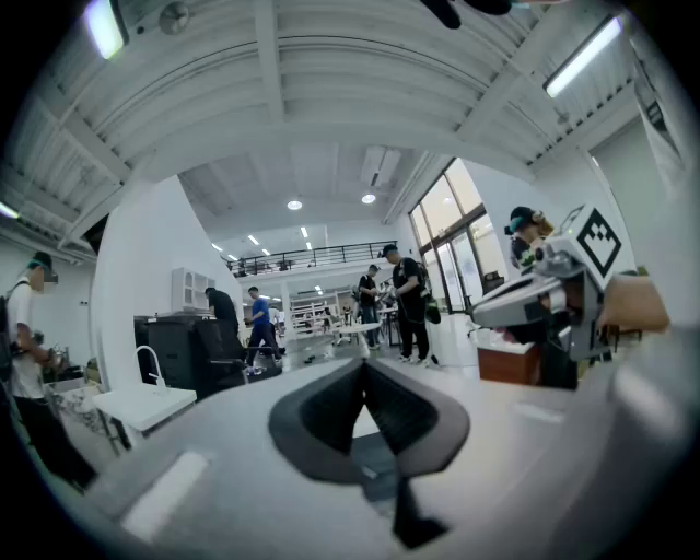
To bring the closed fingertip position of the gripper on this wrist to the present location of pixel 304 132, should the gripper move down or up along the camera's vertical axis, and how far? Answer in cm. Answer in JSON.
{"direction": "up", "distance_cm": 139.4}

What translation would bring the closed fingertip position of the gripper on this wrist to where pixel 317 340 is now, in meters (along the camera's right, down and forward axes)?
(-1.363, 2.057, 5.048)

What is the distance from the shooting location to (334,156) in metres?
4.941

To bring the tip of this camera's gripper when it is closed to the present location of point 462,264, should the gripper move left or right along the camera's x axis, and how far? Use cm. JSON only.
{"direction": "right", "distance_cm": 323.5}

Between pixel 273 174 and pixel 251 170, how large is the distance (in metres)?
0.840

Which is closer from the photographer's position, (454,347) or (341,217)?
(454,347)

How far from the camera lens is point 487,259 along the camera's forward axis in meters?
3.786

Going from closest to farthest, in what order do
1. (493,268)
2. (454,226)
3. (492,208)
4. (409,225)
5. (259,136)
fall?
(259,136) < (492,208) < (493,268) < (454,226) < (409,225)

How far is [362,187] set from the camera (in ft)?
21.644

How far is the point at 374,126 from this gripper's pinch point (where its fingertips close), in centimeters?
191.8

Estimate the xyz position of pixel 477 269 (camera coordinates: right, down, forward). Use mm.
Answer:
(3375, -207, 4125)

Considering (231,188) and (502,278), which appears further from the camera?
(231,188)

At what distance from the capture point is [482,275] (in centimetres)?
397.7

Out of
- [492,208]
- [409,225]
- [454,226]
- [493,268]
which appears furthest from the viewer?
[409,225]

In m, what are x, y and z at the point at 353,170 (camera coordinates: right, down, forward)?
(-0.193, -4.078, 5.653)

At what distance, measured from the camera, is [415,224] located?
699.0cm

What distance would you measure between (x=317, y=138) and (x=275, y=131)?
1.323 feet

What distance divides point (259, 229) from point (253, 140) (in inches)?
264.21

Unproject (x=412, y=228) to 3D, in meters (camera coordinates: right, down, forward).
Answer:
(2.435, -2.208, 7.096)

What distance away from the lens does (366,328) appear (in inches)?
73.63

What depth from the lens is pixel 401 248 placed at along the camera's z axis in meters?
7.739

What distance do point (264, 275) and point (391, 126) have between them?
7010 millimetres

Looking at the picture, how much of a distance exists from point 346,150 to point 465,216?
14.302 feet

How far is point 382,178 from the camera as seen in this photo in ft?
18.953

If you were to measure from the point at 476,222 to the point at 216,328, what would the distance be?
5785mm

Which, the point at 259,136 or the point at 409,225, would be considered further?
the point at 409,225

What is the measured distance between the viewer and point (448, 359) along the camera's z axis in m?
2.000
